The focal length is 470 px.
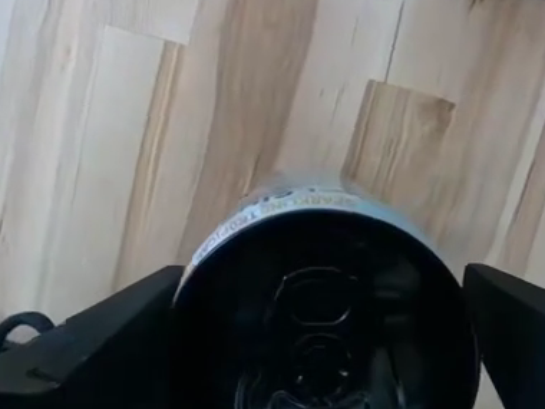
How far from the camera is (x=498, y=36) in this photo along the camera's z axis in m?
0.22

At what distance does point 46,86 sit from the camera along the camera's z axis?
0.767 feet

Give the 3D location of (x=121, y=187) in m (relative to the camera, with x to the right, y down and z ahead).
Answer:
(-0.077, -0.009, 0.238)

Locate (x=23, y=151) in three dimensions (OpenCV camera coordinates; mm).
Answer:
(-126, -27, 239)

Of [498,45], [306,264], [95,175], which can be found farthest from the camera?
[95,175]

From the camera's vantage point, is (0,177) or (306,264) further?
(0,177)

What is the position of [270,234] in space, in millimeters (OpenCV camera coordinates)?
(0, 6, 92)

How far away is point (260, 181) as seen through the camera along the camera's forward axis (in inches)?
9.19

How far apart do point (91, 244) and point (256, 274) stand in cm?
17.6

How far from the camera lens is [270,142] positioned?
0.23 metres

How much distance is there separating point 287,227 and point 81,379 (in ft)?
0.15

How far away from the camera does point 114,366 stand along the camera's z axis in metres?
0.07

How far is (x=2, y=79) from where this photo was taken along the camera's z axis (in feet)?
0.77

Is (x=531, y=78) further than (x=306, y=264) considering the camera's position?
Yes

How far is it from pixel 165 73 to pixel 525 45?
0.17 metres

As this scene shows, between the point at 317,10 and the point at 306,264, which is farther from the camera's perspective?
the point at 317,10

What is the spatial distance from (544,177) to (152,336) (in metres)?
0.21

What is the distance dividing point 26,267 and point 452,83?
0.24 m

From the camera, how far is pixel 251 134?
0.757 ft

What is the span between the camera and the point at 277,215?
0.09 meters

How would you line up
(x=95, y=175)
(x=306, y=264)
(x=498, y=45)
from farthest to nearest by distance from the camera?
1. (x=95, y=175)
2. (x=498, y=45)
3. (x=306, y=264)

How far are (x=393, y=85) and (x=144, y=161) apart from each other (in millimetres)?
129

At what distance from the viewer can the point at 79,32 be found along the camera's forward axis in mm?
229
